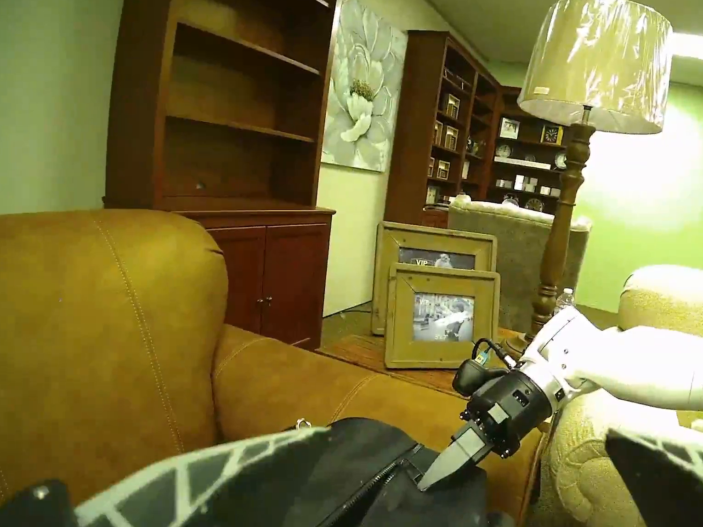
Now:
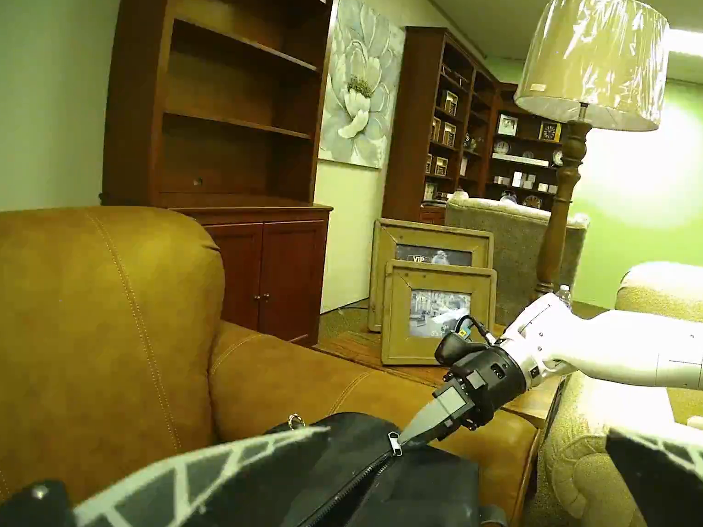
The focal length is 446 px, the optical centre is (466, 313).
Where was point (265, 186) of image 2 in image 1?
[268, 189]
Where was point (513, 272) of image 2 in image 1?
[516, 275]
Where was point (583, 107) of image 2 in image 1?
[587, 110]
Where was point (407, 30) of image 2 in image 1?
[409, 34]
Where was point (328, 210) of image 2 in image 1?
[330, 214]
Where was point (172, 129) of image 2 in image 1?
[175, 133]
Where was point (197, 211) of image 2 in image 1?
[200, 214]
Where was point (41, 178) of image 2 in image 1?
[43, 181]
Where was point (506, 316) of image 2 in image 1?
[509, 319]
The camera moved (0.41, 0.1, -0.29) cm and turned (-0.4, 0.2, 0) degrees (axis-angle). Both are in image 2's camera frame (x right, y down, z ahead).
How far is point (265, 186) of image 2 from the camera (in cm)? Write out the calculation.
Match in image 1: (268, 189)
Lens distortion: small
With the camera's turn undone = (268, 189) rotated by (0.4, -0.2, 0) degrees = (266, 185)
Parallax in x = 266 − 265 = 1 px, too small to triangulate
Depth ≈ 227.8 cm
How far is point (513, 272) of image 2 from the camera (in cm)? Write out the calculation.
Match in image 1: (516, 275)
Lens distortion: small
With the camera's turn undone = (516, 275) rotated by (0.4, -0.2, 0) degrees = (514, 272)
Parallax in x = 514 − 513 = 1 px, too small to triangulate
Depth ≈ 233.5 cm
